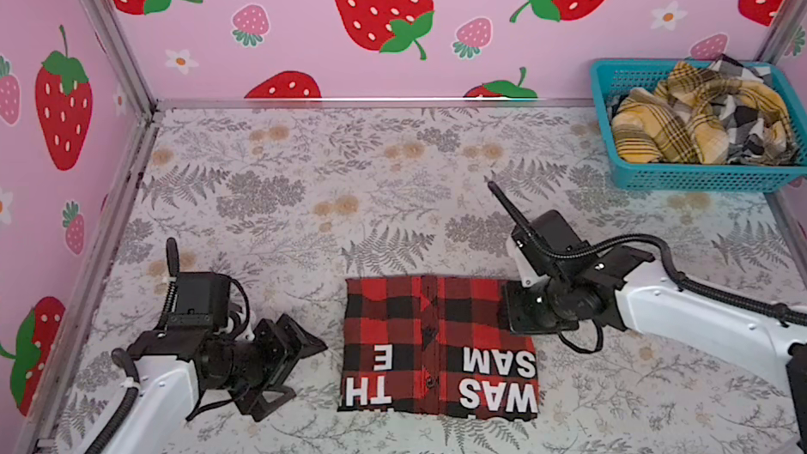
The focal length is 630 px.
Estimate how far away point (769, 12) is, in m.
1.112
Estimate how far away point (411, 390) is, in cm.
84.2
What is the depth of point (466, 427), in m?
0.845
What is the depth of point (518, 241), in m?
0.737
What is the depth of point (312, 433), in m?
0.845
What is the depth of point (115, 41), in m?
1.115
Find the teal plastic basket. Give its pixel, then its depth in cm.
(610, 78), 117.4 cm
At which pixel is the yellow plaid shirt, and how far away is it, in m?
(729, 111), 1.070 m
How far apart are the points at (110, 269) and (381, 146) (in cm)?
50.3
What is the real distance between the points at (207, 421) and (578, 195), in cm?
68.8
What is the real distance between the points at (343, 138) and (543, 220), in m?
0.557
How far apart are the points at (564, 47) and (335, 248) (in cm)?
56.3
